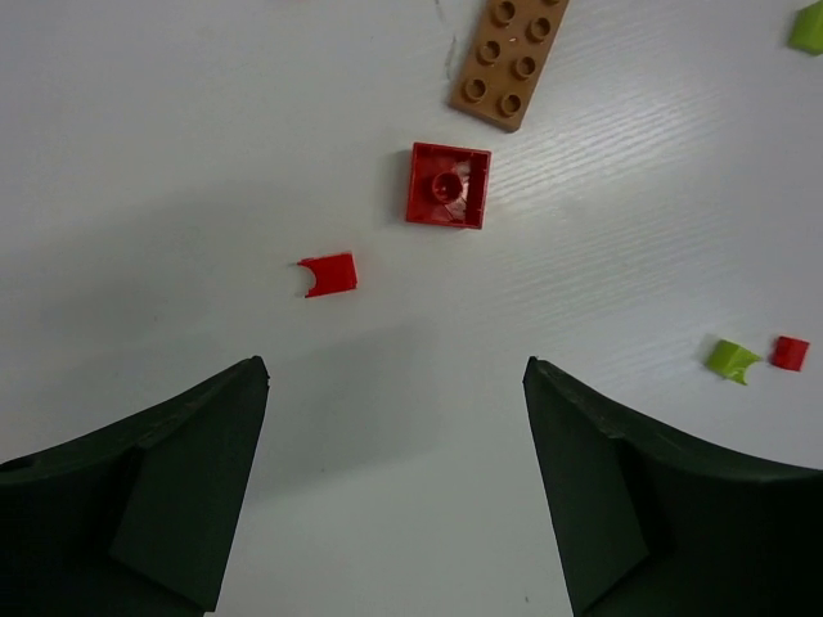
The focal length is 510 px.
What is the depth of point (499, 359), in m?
0.24
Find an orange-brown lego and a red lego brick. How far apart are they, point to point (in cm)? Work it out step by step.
Orange-brown lego: pixel (507, 57), depth ≈ 21.0 cm
Red lego brick: pixel (450, 176), depth ≈ 20.7 cm
Difference in the image plane ≈ 5.7 cm
Depth difference = 21.0 − 20.7 = 0.3 cm
Distance = √(difference in the image plane² + depth difference²) = √(5.7² + 0.3²) = 5.7 cm
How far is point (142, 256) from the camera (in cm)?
21.9
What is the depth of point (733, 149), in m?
0.23
